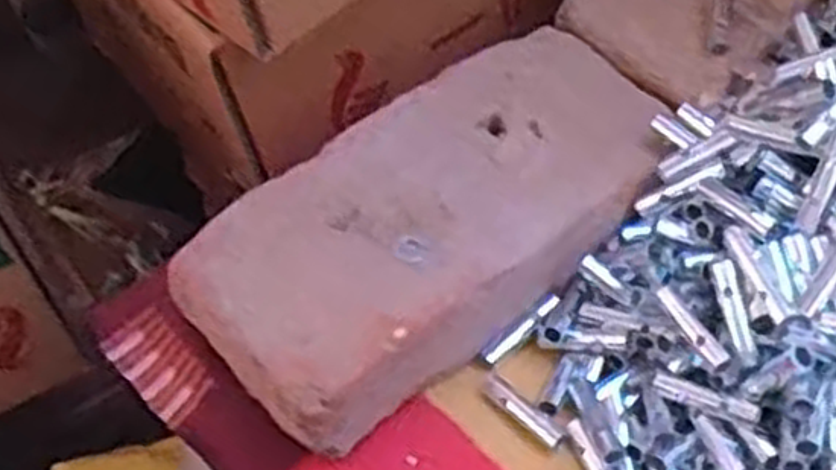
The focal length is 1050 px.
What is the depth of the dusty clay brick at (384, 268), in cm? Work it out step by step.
Opposite edges: (231, 371), (632, 81)
Real size ≈ 22.6 cm
Size in the image = √((632 − 231)² + (371 − 81)²) = 495 px
Distance from the camera = focal length × real size ÷ size in the image = 1050 × 22.6 ÷ 495 = 47.9 cm
